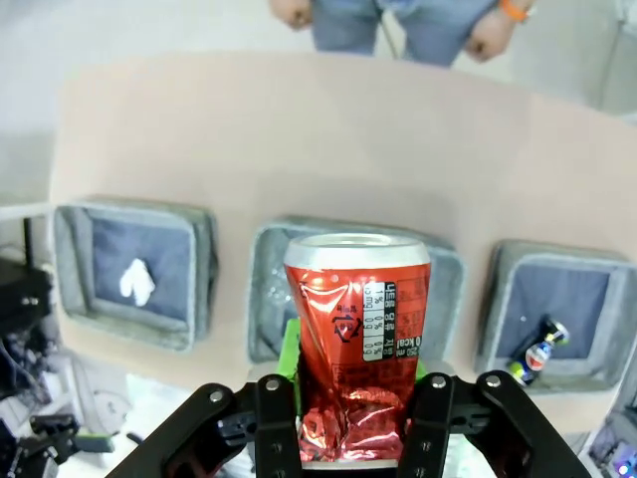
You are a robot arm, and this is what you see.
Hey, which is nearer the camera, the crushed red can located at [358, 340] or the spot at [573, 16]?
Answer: crushed red can located at [358, 340]
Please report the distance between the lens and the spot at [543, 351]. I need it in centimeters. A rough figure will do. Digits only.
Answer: 48
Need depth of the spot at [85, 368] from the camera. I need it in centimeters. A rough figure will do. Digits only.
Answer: 178
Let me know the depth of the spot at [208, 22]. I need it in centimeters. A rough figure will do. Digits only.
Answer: 132
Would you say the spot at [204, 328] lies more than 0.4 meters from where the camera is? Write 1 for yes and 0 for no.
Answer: 1
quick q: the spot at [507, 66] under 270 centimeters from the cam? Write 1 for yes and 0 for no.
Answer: 1
